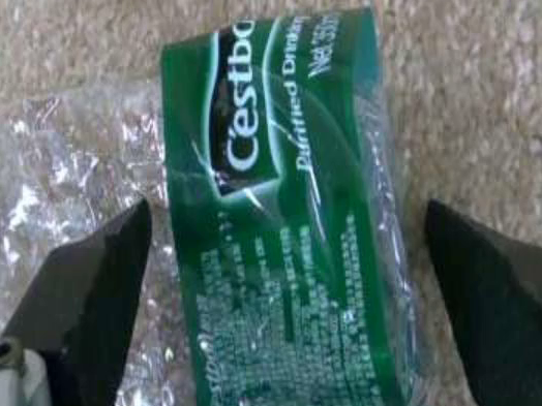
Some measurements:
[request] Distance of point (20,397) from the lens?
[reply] 7.3 centimeters
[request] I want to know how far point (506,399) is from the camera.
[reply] 10.0 centimeters
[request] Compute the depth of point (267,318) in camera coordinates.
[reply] 11.4 centimeters
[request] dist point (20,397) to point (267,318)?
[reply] 5.6 centimeters
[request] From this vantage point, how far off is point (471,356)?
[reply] 11.2 centimeters
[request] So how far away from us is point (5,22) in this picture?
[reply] 13.7 centimeters
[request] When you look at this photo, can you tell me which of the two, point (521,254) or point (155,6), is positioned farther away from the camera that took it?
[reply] point (155,6)
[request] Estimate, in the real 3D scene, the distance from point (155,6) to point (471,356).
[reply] 10.6 centimeters
